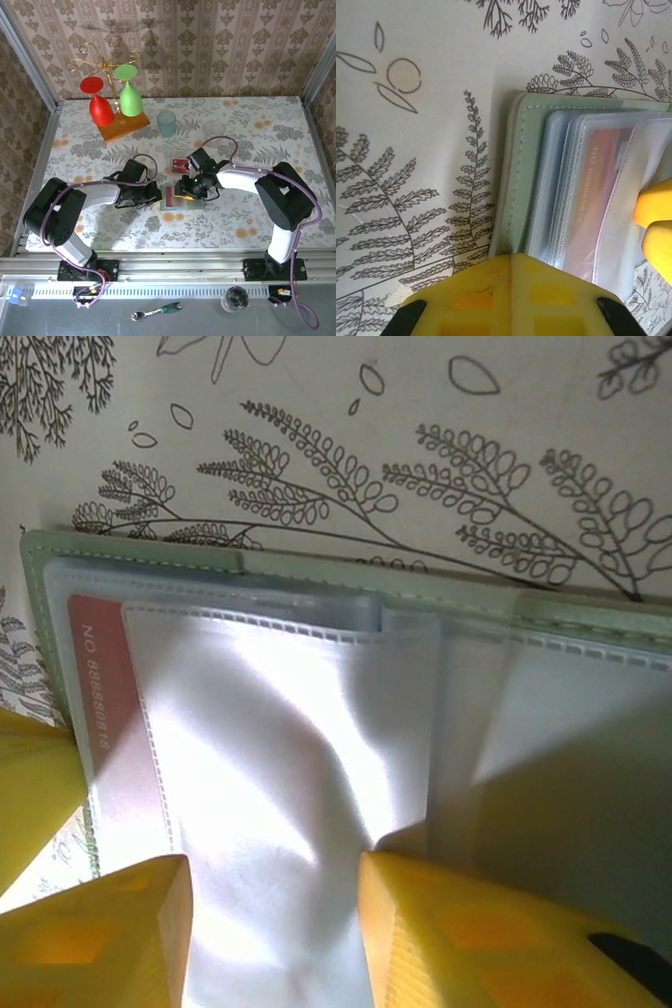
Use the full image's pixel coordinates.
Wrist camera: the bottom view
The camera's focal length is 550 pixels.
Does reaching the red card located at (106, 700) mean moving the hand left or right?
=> left
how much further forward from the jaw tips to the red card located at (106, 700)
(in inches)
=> approximately 1.3 in
